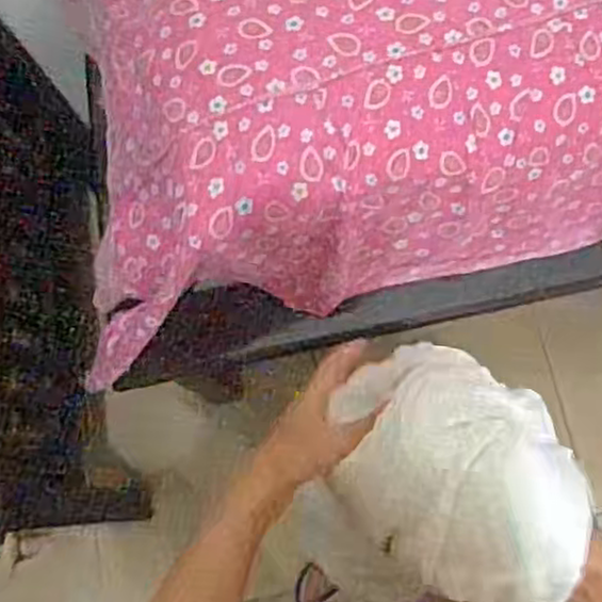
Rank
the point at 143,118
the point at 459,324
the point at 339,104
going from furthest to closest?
the point at 459,324
the point at 143,118
the point at 339,104

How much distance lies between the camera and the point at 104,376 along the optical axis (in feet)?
3.229

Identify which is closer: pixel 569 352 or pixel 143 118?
pixel 143 118

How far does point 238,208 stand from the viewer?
0.735 metres

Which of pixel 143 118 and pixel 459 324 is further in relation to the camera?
pixel 459 324

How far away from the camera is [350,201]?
2.506ft

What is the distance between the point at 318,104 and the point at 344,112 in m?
0.027

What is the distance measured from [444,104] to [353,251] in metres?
0.202

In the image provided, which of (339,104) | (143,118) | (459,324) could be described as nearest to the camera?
(339,104)

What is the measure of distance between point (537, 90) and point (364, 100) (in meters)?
0.179

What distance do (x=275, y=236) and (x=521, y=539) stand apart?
45.3 centimetres

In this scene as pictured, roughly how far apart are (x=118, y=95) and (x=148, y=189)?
0.370 ft

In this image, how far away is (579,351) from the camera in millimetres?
1271

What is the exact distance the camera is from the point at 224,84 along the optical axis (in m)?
0.745

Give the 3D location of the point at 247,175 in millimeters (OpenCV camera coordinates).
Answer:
(-50, -123, 735)

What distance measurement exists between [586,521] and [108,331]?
69.6 centimetres

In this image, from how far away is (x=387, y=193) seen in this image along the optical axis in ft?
2.506

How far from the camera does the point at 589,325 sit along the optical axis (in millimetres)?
1253

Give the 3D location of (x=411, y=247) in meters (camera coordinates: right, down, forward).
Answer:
(0.129, -0.063, 0.871)

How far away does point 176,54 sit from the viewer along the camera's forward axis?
2.542ft

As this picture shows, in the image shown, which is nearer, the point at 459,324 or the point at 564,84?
the point at 564,84

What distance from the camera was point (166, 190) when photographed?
31.74 inches

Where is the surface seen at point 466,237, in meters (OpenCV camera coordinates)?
(0.195, -0.076, 0.878)
